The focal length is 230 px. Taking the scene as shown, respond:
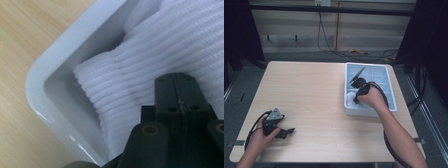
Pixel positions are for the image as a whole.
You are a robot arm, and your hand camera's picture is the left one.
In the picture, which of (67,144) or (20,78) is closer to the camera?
(67,144)

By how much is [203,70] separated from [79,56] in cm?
5.6

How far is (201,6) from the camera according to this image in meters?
0.087

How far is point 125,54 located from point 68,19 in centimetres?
9.6

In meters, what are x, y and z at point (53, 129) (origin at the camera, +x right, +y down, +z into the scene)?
(-0.024, 0.019, 0.104)

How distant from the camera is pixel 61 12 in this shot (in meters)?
0.186

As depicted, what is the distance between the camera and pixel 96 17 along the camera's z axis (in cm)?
9.6

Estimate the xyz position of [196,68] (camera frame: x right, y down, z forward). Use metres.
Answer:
(0.036, -0.007, 0.094)

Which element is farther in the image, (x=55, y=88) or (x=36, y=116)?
(x=36, y=116)

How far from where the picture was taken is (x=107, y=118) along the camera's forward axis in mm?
112

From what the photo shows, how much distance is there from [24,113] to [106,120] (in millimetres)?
110

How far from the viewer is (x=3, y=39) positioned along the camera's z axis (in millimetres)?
200

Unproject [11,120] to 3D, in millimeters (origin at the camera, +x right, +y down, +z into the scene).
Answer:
(-80, 30, 203)

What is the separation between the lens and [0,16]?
0.653 feet

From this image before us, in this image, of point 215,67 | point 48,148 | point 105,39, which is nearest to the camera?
point 215,67

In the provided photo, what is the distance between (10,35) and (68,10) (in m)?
0.052

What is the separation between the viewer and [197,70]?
0.308 ft

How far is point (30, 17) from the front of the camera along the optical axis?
0.633 feet

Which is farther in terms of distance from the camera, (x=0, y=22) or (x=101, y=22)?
(x=0, y=22)

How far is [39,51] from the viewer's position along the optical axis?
0.193m

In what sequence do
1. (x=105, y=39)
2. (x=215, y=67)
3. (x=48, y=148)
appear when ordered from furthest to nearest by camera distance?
(x=48, y=148), (x=105, y=39), (x=215, y=67)

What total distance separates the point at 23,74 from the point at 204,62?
15.1 cm
